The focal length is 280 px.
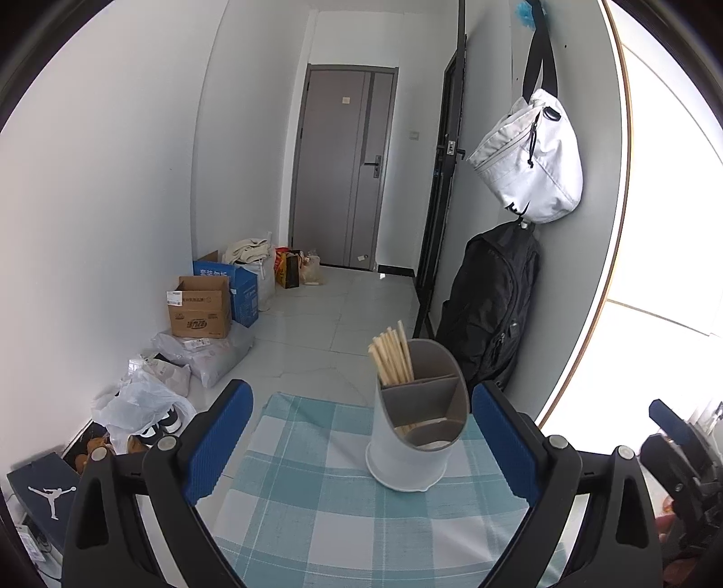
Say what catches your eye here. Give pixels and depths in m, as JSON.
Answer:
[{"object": "white utensil holder", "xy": [406, 453], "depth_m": 0.271}, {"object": "black backpack", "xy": [492, 313], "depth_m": 0.530}, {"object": "white bag", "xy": [532, 157], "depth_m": 0.374}]

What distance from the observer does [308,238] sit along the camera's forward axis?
261.0 centimetres

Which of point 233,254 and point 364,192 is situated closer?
point 233,254

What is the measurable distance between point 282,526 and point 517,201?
64.5 cm

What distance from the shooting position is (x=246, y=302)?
54.13 inches

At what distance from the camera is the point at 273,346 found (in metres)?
1.322

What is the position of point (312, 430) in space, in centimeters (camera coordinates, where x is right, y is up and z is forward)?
(-7.3, -18.6, 39.4)

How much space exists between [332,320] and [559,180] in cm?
142.3

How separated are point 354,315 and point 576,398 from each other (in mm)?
1401

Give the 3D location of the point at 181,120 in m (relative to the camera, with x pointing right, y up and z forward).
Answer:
(-0.772, 0.810, 0.810)

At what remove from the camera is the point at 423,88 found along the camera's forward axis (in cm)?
189.0

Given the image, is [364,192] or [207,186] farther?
[364,192]

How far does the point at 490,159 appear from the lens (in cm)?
41.3

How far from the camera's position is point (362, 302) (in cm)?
195.7

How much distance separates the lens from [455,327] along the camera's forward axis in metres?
0.658

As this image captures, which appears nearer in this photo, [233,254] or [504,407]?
[504,407]

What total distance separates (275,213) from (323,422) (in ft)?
7.464

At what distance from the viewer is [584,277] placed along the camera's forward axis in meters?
0.381
